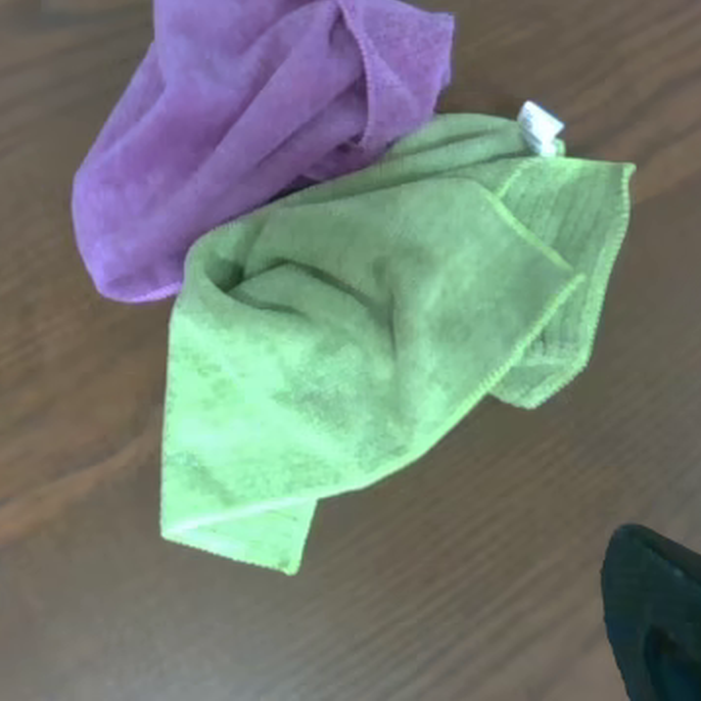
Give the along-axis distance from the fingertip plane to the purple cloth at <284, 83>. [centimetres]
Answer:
Approx. 23.5 centimetres.
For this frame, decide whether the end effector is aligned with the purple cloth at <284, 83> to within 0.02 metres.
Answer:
No.
